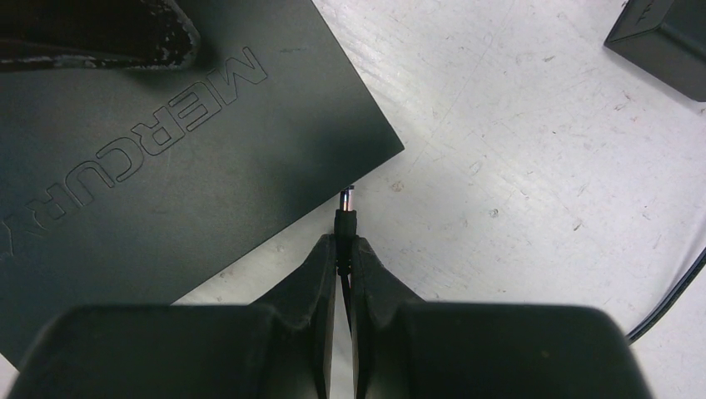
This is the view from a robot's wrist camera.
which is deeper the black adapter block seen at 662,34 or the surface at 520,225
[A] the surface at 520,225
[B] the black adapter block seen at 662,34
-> A
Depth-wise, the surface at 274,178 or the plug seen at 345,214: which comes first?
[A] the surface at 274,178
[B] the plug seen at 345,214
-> A
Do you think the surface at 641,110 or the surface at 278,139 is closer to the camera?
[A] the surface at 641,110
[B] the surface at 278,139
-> B
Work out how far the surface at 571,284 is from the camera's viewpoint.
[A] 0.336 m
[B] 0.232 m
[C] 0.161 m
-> C
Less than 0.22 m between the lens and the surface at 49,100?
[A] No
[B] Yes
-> B
